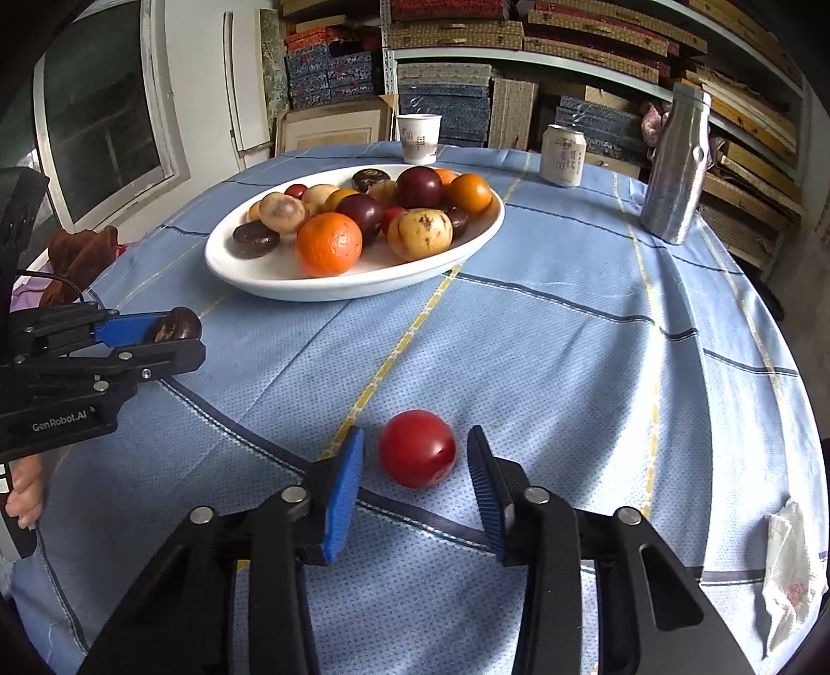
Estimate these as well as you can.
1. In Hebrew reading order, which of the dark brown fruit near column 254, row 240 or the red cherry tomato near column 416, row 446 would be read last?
the dark brown fruit
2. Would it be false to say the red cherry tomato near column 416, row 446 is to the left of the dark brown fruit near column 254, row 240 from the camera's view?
yes
